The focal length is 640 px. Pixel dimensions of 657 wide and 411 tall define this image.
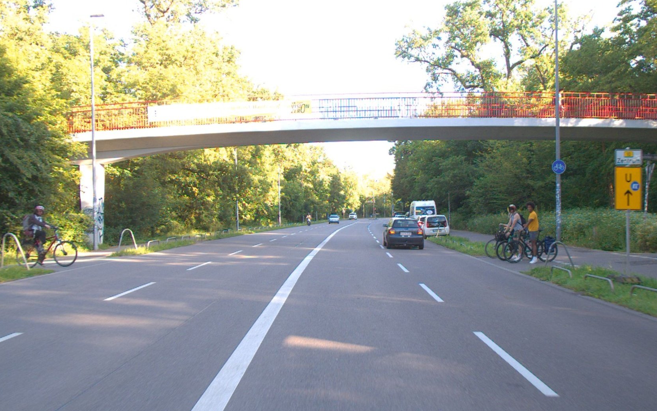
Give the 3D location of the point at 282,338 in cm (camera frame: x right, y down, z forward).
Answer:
(-58, 158, 798)

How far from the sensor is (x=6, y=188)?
24196mm

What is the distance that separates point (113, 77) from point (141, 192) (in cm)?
924

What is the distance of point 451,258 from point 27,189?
16065mm

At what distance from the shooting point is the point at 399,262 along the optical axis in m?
20.9

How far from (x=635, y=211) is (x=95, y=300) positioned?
435 inches

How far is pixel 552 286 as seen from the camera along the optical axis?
1393cm

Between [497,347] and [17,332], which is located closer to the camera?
[497,347]

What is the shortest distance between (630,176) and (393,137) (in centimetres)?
2012

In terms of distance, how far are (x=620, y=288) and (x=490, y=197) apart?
34.1m

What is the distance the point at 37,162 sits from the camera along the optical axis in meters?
23.6

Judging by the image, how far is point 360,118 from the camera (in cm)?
3174

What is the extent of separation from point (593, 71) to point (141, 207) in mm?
32491

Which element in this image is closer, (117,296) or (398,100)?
(117,296)

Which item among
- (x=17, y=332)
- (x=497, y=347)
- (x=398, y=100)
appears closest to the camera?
(x=497, y=347)

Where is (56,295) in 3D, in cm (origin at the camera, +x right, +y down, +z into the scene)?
(-506, 160, 1206)

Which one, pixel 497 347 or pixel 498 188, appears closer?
pixel 497 347

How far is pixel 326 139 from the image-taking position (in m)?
33.1

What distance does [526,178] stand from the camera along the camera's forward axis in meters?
42.9

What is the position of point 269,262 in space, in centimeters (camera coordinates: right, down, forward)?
(-182, 167, 1969)

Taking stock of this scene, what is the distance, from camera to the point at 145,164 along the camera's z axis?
40.9 m

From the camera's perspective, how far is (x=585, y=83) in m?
44.0

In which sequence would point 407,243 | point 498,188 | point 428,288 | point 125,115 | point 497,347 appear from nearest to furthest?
point 497,347
point 428,288
point 407,243
point 125,115
point 498,188
